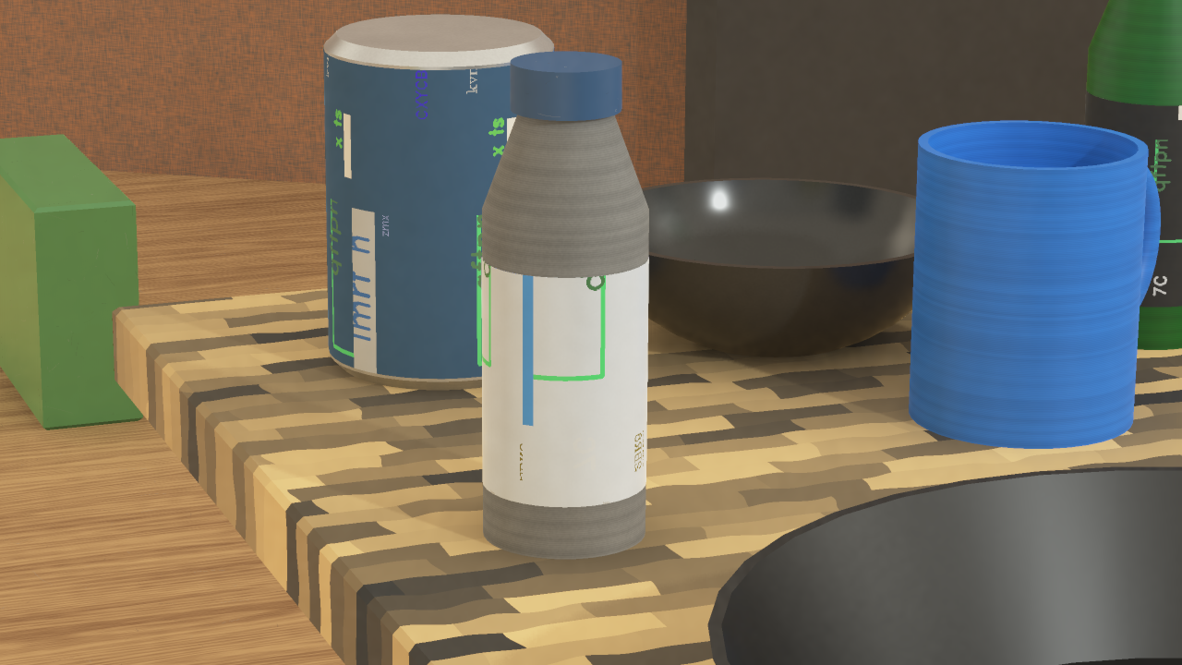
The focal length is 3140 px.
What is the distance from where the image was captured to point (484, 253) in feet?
2.789

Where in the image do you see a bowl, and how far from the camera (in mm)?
(778,237), 1117 mm

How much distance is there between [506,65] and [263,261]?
259.6 cm

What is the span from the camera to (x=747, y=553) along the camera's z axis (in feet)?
2.827

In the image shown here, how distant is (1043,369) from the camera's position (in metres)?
0.946

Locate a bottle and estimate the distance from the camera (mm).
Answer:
[564,319], 838 mm

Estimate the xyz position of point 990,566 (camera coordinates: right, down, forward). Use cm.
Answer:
(9.9, 5.8, 77.5)

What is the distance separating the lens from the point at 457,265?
993 mm

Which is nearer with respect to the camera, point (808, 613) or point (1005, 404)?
point (808, 613)

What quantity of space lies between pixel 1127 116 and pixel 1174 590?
0.956ft

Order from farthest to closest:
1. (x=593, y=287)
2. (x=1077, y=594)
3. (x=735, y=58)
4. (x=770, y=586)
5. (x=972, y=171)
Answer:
(x=735, y=58) → (x=972, y=171) → (x=593, y=287) → (x=1077, y=594) → (x=770, y=586)

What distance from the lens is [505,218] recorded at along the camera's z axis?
837mm

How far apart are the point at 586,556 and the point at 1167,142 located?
0.291 m

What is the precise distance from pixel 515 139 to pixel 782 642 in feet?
0.607

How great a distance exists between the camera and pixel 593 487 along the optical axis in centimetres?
85.2

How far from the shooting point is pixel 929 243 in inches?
37.67

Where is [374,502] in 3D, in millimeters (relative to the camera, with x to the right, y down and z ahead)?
(-62, 49, 901)

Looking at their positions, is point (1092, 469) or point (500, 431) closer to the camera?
point (1092, 469)

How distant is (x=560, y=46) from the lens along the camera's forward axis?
3812 mm
